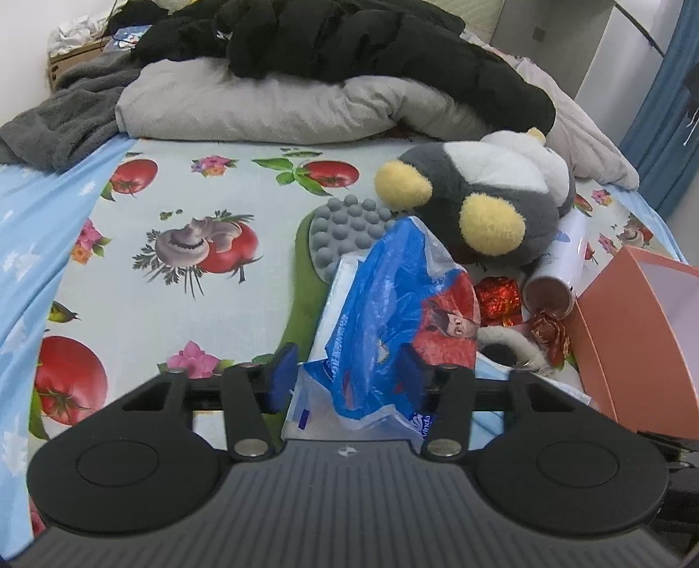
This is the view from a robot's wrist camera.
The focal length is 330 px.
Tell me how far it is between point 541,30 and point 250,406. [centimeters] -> roughly 239.8 cm
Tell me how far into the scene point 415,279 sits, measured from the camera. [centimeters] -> roughly 19.8 cm
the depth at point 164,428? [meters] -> roughly 0.057 m
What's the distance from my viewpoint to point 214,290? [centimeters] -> roughly 26.6 cm
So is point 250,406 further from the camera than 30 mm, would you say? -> yes
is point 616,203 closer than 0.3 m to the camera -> no
